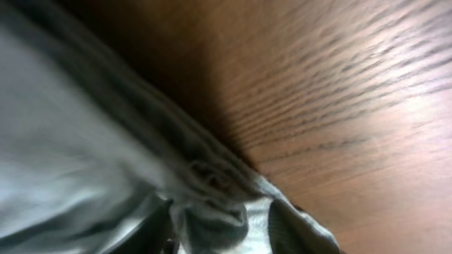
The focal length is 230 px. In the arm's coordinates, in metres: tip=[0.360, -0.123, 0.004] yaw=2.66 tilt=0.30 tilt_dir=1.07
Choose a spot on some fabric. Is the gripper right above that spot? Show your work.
Fabric: pixel (123, 180)
Going straight down, the gripper lands at: (223, 206)
Offset right in the image ≈ -0.040 m
Offset up in the image ≈ 0.012 m
Image right, in the arm's axes = (cos(yaw), sin(yaw)) = (cos(2.66), sin(2.66)) = (-0.886, 0.463)
Image up, in the arm's axes = (-sin(yaw), cos(yaw)) = (-0.463, -0.886)
Move = offset right * image right + offset up * image up = -0.040 * (-0.886, 0.463) + 0.012 * (-0.463, -0.886) = (0.030, -0.029) m
Goal = tip + move = (0.360, -0.123) + (0.030, -0.029) = (0.390, -0.152) m
Distance to move = sqrt(0.030^2 + (-0.029)^2) = 0.042 m
Lined up (within 0.02 m)? 0.042 >= 0.02, so no
